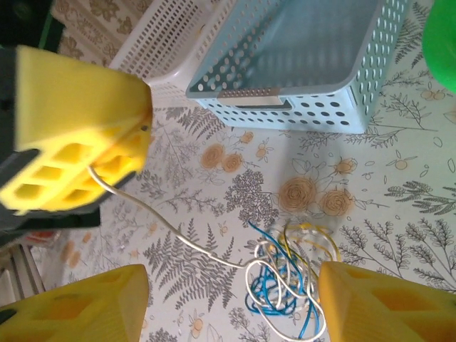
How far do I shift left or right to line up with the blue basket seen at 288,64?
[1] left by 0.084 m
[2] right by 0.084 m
[2]
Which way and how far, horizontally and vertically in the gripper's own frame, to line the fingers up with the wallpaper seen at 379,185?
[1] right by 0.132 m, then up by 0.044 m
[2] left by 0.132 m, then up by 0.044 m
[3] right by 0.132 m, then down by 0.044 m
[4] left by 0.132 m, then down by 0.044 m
[3]
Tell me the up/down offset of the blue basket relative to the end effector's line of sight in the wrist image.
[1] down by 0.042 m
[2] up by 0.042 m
[2]
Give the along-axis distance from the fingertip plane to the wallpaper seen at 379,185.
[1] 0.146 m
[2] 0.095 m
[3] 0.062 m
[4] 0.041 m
[1]
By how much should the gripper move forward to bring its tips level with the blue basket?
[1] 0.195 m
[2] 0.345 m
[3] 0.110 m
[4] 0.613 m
[2]
